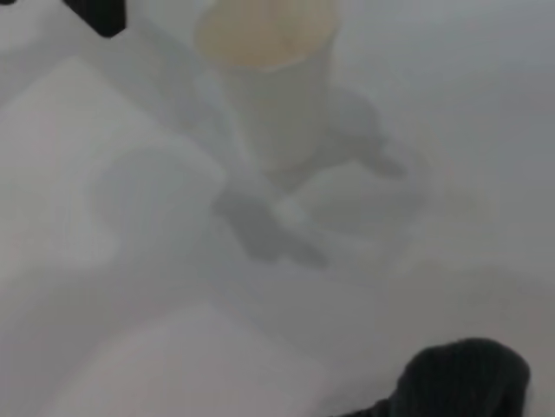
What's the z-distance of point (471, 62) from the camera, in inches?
14.1 in
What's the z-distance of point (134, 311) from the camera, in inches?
10.9 in
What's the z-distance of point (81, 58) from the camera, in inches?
16.3 in
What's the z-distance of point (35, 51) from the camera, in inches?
16.8 in
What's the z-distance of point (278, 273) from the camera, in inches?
11.0 in
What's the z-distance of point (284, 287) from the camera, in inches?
10.8 in
